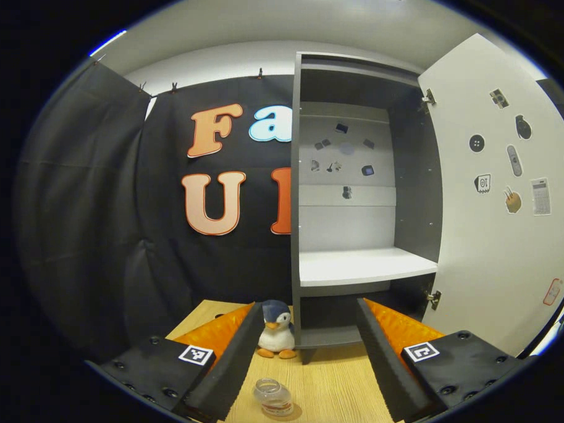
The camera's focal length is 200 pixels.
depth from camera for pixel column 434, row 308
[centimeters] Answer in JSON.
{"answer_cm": 32.2}

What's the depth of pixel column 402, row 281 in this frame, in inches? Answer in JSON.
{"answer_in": 20.7}

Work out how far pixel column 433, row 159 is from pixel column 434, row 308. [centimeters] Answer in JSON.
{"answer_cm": 44.4}

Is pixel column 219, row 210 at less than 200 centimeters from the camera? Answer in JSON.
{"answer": true}

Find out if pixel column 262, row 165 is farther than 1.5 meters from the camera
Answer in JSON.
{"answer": false}

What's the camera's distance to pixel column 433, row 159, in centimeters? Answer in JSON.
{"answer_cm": 38.8}

